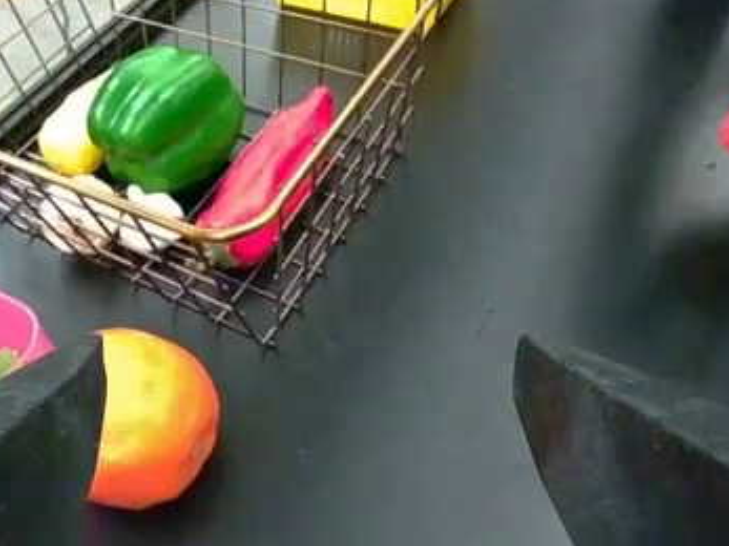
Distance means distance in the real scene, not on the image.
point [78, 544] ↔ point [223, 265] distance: 15.1 cm
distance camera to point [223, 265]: 35.7 cm
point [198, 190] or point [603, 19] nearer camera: point [198, 190]
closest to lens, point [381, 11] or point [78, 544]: point [78, 544]
